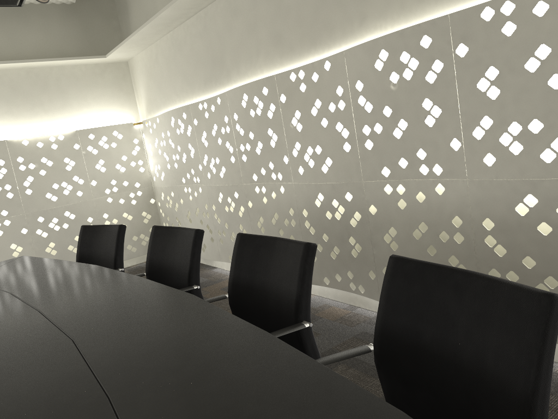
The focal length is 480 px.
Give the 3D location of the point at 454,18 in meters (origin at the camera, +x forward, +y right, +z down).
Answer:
(1.86, 0.67, -0.73)

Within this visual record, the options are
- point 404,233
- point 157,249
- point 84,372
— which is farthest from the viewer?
point 404,233

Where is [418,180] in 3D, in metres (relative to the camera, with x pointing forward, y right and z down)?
(2.20, 0.64, -0.13)

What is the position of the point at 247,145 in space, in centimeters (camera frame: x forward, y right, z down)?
(341, -22, -45)

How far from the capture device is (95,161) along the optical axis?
4571 millimetres

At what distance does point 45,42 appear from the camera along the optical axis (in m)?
4.42

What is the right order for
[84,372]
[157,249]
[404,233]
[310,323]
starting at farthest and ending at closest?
[404,233]
[157,249]
[310,323]
[84,372]

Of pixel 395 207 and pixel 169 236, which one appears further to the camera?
pixel 395 207

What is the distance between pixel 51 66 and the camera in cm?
446

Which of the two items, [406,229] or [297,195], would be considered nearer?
[406,229]

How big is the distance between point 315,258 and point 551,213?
5.12 ft

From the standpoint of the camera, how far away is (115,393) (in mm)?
907

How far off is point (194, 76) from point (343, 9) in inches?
67.8

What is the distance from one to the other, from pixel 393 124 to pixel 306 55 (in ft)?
2.49

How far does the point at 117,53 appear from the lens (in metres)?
4.41

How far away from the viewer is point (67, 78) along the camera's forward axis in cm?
454

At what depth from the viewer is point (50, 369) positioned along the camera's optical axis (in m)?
1.07

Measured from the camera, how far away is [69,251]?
4470 millimetres

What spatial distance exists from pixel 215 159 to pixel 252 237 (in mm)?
2108

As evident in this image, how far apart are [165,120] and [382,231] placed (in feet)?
8.33

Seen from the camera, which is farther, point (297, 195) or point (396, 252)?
point (297, 195)

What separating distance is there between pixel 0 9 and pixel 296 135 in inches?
125

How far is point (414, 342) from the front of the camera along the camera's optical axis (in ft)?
3.38
